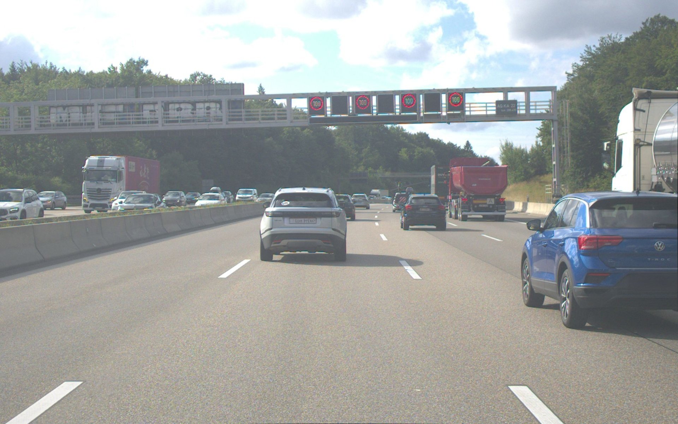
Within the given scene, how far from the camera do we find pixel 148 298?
1743 cm

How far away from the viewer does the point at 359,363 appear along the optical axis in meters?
11.0

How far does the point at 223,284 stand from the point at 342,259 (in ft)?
26.0

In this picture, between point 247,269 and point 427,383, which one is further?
point 247,269

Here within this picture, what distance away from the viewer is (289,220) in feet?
81.3

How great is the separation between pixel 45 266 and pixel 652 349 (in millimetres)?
15237

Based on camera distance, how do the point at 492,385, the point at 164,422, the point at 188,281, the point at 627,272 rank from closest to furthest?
the point at 164,422 < the point at 492,385 < the point at 627,272 < the point at 188,281

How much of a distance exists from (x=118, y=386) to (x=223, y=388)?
855mm

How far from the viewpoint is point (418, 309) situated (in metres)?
15.9

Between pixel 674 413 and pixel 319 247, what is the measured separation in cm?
1659

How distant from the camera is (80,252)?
28154 millimetres

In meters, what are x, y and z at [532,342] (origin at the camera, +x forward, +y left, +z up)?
(12.53, -2.03, -1.39)

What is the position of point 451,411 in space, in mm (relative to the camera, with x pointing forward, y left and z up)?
(8582, -815, -1434)

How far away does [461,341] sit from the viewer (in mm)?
12604

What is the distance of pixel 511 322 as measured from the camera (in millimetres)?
14305

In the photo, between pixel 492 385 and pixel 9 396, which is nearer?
pixel 9 396

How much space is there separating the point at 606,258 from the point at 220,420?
5.29 meters

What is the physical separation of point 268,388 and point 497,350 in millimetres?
3167

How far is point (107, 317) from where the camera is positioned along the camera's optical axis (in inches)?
581

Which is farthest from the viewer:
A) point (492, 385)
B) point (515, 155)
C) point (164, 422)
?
point (515, 155)

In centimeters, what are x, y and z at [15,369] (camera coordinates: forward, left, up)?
(1036, 275, -138)

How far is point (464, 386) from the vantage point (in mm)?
9662
